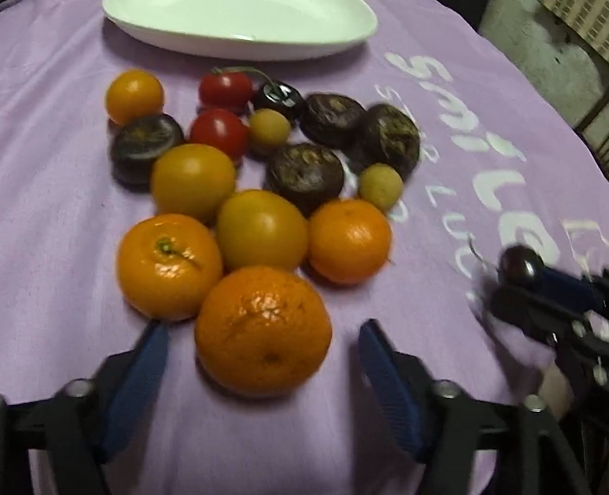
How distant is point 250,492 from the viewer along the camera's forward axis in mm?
92

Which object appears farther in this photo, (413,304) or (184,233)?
(413,304)

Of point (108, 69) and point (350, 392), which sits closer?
point (350, 392)

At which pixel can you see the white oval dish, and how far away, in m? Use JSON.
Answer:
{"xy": [239, 7], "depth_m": 0.258}

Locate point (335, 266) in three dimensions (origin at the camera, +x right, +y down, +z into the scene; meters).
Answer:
(0.012, 0.008, 0.130)

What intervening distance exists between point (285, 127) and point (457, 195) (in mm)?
118

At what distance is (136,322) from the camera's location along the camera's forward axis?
114mm

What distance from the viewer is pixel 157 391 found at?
0.340ft

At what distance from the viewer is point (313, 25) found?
0.263 metres

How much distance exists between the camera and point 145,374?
8.3 centimetres

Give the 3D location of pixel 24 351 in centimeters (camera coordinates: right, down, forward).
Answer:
(-11.2, 4.5, 9.2)

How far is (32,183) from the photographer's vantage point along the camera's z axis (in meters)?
0.128

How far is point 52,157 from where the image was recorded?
5.47 inches

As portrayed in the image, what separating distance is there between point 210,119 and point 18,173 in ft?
0.384

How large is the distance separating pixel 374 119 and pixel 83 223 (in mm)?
156

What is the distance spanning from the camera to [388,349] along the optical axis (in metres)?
0.100

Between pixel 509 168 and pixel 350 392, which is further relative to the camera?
pixel 509 168

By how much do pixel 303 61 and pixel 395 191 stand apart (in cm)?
15.0
